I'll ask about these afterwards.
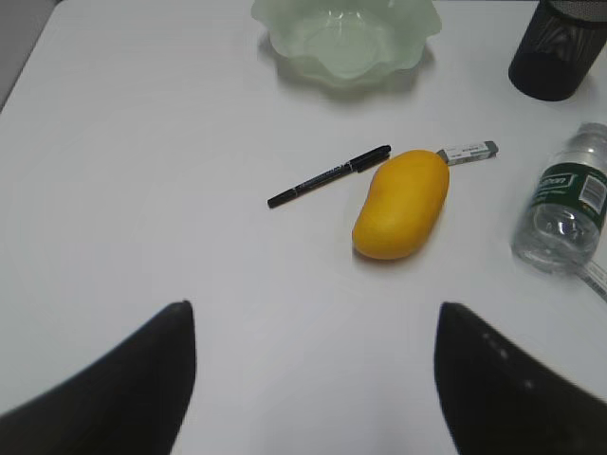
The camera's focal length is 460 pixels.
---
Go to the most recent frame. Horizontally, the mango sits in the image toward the right.
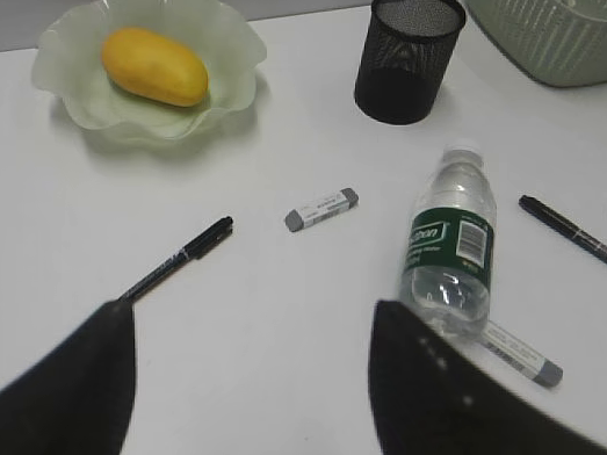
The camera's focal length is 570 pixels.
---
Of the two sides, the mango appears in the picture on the left.
